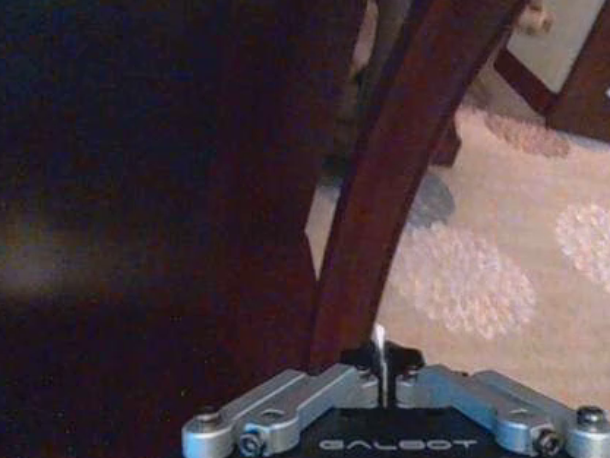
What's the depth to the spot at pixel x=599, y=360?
From the viewpoint of this photo, the spot at pixel x=599, y=360 is 1059 mm away.
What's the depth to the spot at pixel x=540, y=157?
From the viewpoint of this photo, the spot at pixel x=540, y=157 is 1731 mm away.
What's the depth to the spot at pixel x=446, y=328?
From the viewpoint of this photo, the spot at pixel x=446, y=328 is 1048 mm away.
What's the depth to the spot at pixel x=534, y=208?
From the viewpoint of this photo, the spot at pixel x=534, y=208 is 1472 mm away.
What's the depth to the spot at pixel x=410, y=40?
From the viewpoint of this photo, the spot at pixel x=410, y=40 is 440 mm away.
